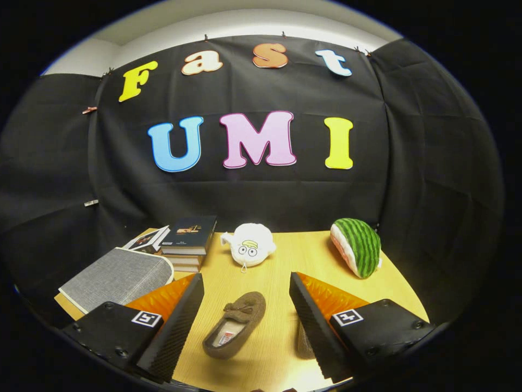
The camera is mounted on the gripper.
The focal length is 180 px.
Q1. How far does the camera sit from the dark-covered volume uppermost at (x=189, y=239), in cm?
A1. The dark-covered volume uppermost at (x=189, y=239) is at a depth of 56.4 cm.

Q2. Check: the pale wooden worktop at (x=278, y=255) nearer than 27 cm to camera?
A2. No.

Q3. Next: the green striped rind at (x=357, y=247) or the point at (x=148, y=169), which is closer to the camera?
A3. Of the green striped rind at (x=357, y=247) and the point at (x=148, y=169), nearest the camera position is the green striped rind at (x=357, y=247).

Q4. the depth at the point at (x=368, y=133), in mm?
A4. The distance between the lens and the point at (x=368, y=133) is 839 mm.

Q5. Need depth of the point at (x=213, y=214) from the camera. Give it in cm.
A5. The depth of the point at (x=213, y=214) is 95.4 cm.

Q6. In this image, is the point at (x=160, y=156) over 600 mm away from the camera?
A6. Yes.

